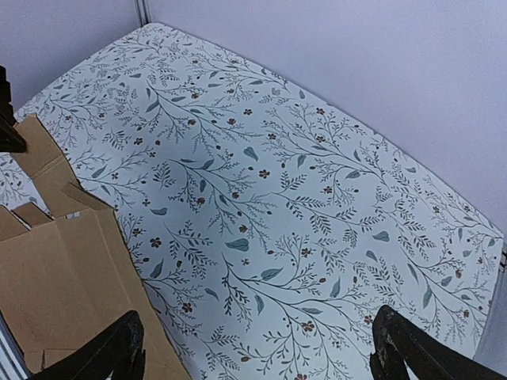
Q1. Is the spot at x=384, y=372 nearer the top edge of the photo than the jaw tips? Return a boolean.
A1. False.

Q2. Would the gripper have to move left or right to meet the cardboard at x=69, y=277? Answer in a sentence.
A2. To line up with the cardboard at x=69, y=277, the gripper must shift left.

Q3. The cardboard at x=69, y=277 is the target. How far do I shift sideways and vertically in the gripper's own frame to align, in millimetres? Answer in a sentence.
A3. Aligning the claw with the cardboard at x=69, y=277 in the tool frame takes 218mm to the left and 114mm down.

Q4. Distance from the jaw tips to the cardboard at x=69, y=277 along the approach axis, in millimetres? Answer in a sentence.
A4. Moving straight along its axis, the tool tip reaches the level of the cardboard at x=69, y=277 after 125mm.

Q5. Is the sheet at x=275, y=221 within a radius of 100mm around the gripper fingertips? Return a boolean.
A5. False

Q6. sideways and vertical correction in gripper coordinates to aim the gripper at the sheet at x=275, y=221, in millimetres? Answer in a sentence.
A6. In the gripper's own frame, pointing the fingers straight at the sheet at x=275, y=221 calls for a shift of 31mm to the right and 124mm down.

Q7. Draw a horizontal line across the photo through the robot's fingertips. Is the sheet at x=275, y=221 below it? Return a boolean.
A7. False.

